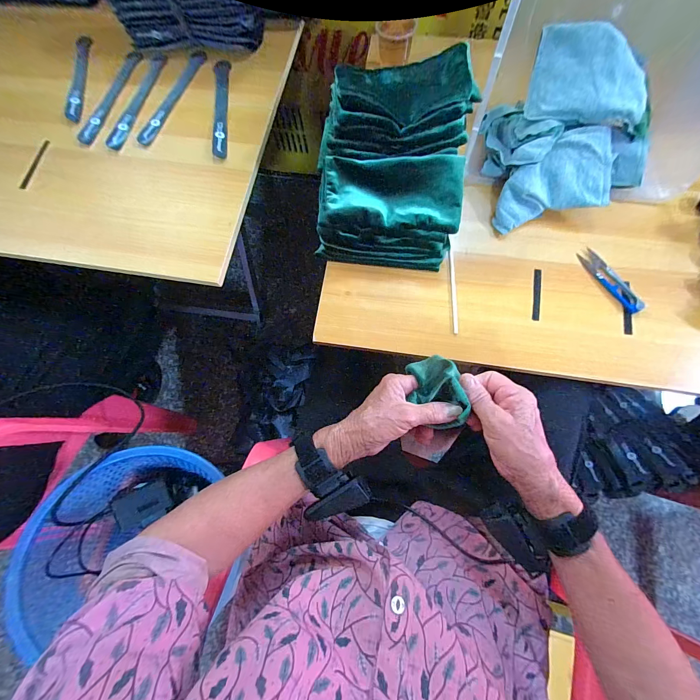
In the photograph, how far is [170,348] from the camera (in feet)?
3.066

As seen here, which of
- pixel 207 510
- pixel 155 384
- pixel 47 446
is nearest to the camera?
pixel 207 510

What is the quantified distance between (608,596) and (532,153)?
50.8cm

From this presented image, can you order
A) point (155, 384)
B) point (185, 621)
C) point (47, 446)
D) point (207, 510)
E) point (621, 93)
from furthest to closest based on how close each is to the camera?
point (155, 384) → point (47, 446) → point (621, 93) → point (207, 510) → point (185, 621)

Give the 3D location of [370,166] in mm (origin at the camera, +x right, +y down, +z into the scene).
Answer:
(26, -235, 411)

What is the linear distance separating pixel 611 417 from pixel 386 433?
563 mm

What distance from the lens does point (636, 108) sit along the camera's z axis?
410mm

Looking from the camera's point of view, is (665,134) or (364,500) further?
(665,134)

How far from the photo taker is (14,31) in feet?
2.135

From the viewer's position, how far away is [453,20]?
60.5 centimetres

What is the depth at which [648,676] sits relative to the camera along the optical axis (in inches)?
10.30

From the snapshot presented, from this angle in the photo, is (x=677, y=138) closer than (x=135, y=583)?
No

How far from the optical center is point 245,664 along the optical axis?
0.212 m

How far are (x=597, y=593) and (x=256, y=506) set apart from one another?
0.321 metres

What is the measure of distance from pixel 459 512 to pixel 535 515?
124 mm

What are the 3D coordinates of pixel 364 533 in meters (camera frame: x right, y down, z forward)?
(0.018, 0.216, 0.379)

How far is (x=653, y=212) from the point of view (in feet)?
1.502

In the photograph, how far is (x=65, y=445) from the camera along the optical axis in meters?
0.560

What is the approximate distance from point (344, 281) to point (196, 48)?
1.574ft

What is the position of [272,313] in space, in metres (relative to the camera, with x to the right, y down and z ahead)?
(-0.230, -0.109, 0.956)

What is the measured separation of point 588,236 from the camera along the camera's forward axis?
457 millimetres

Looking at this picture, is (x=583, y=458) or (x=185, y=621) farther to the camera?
(x=583, y=458)

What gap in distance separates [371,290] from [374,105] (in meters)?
0.219
